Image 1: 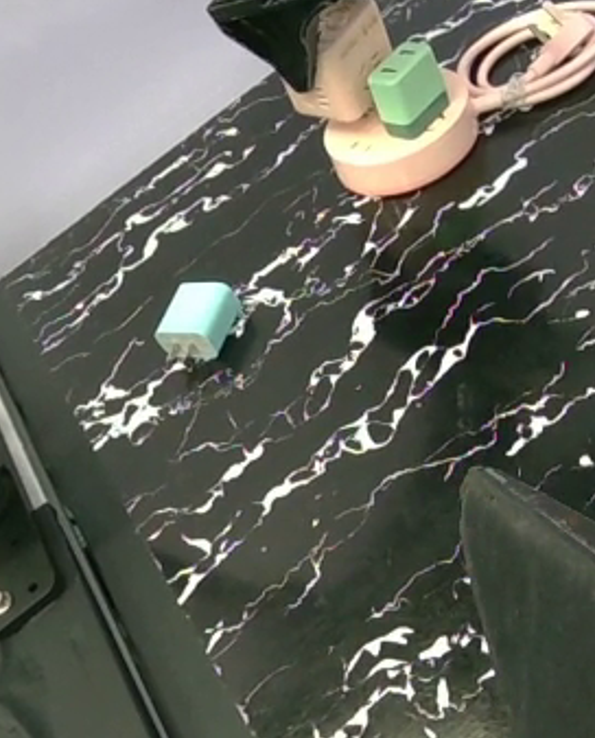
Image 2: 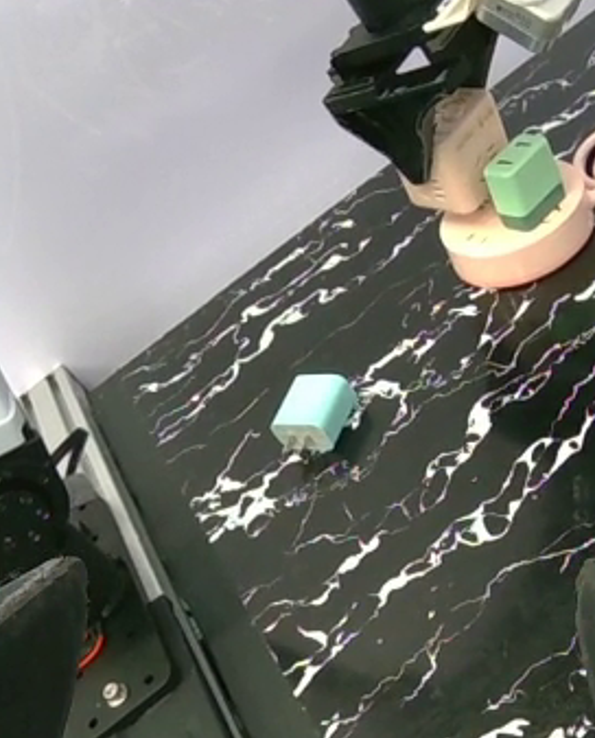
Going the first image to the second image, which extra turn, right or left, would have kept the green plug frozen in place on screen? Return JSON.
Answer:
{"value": "right"}
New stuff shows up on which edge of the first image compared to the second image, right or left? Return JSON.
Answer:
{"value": "right"}
